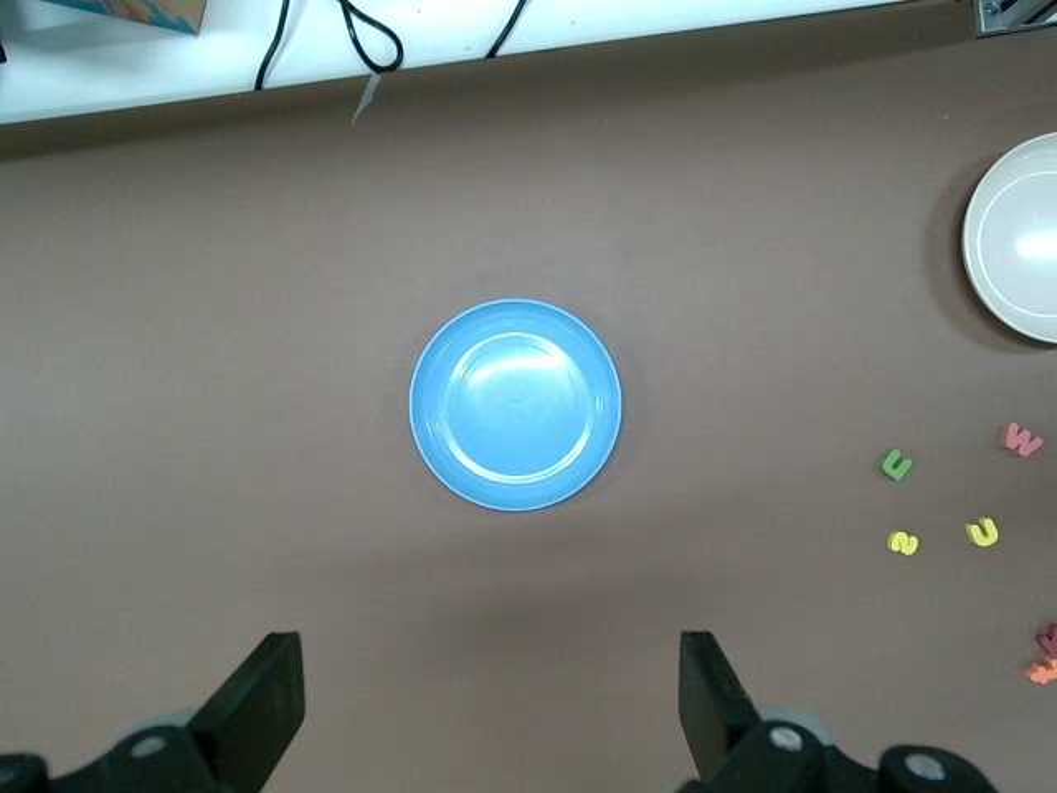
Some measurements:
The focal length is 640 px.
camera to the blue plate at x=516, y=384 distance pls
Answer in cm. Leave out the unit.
61
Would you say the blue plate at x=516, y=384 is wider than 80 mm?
Yes.
